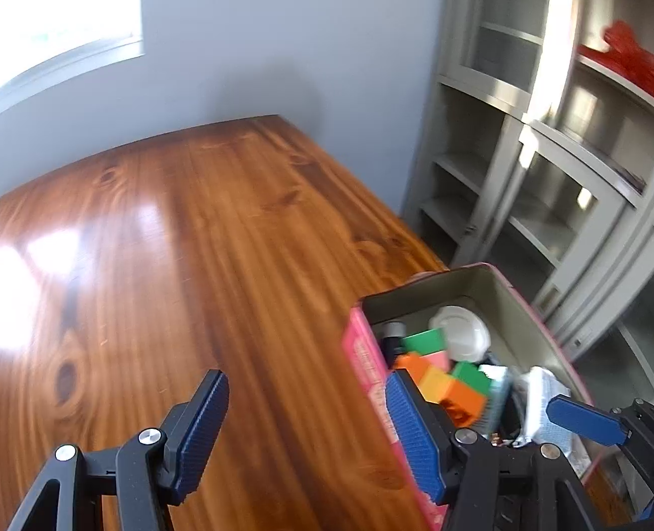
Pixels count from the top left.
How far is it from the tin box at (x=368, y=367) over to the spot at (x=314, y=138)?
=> 85.6 centimetres
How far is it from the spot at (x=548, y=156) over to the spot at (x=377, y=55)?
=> 59.3 centimetres
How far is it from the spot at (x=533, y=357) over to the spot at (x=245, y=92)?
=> 84.4 centimetres
